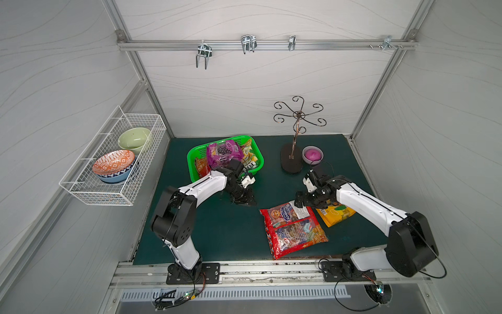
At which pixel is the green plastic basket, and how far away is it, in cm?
(202, 152), 107.9 cm
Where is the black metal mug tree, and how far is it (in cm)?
(292, 157), 110.9 cm
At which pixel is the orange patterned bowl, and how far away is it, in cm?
(114, 161), 65.1 cm
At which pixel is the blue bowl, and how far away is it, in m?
(121, 176), 0.579 m
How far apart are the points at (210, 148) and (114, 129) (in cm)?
43.4
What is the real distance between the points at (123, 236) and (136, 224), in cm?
12.4
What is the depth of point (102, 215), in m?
0.689
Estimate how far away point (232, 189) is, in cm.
75.3
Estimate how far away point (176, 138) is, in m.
1.265
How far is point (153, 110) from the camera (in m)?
1.068
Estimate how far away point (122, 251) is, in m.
0.794
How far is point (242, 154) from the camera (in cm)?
103.3
